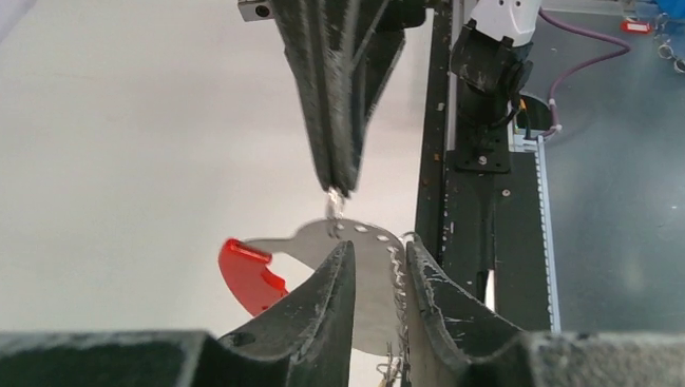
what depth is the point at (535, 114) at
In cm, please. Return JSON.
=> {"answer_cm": 61.4}
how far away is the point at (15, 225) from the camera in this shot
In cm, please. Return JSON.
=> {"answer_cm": 59.6}
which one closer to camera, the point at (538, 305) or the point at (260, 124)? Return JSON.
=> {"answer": "point at (538, 305)"}
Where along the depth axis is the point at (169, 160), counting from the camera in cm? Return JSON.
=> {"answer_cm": 63.1}
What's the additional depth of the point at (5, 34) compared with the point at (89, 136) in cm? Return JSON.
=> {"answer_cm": 14.3}
